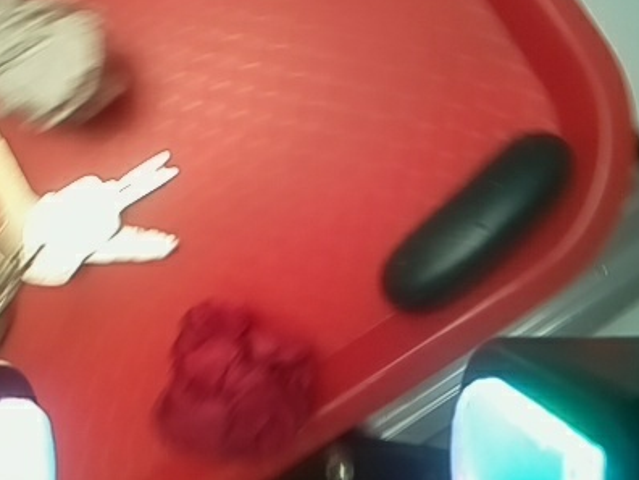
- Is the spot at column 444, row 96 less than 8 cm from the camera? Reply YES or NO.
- NO
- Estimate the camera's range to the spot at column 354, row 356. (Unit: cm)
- ~18.1 cm
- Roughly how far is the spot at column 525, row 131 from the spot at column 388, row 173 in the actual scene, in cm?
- ~4.8 cm
